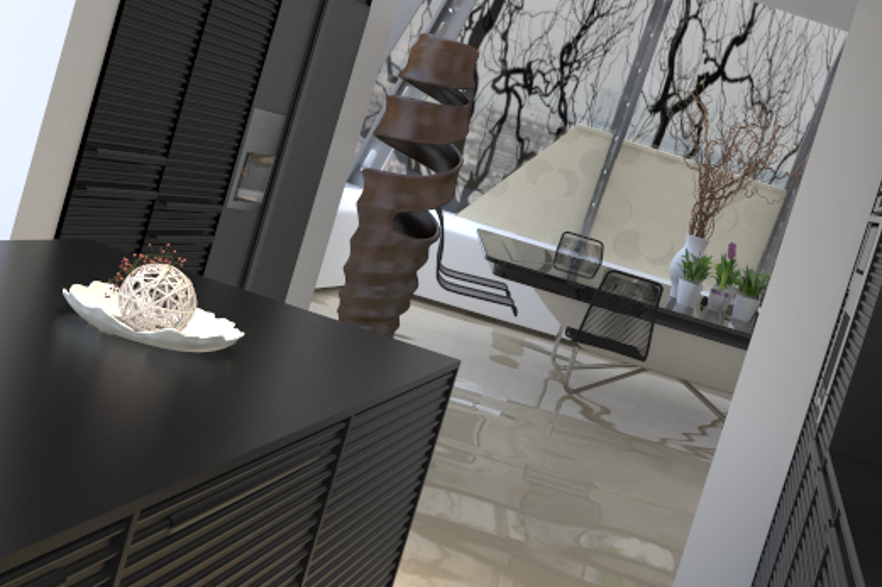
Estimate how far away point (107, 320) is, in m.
2.79
